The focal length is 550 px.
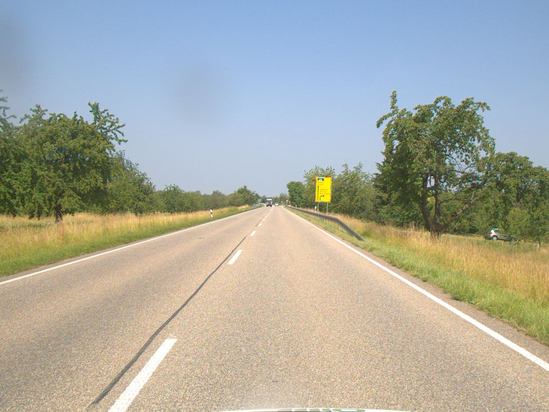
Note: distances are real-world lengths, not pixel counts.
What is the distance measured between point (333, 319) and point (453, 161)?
21261mm

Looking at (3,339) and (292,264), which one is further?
(292,264)

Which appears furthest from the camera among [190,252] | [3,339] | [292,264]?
[190,252]

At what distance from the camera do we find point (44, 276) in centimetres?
1119

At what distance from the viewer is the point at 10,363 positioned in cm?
527

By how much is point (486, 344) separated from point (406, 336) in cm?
89

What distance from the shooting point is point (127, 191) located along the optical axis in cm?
7641

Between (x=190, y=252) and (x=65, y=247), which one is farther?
(x=65, y=247)

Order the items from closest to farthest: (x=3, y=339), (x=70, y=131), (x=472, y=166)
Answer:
(x=3, y=339) → (x=472, y=166) → (x=70, y=131)

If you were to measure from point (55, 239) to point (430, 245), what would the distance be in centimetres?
1323

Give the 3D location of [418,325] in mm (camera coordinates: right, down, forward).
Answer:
(1834, 1452, 7000)

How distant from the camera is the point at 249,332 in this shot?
6589 mm

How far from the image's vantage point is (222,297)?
29.5 ft

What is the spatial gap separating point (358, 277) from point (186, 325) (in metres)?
5.55

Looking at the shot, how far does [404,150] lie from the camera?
2631cm

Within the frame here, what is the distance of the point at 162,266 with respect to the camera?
13192 mm

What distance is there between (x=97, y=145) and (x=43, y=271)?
4368 cm

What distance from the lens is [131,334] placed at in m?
6.41

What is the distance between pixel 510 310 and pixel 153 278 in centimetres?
664

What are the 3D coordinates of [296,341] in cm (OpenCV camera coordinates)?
(25, 144, 620)

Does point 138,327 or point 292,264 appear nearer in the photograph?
point 138,327

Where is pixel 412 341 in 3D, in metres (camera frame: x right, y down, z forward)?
(1.57, 1.46, 6.23)

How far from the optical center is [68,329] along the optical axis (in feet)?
22.0
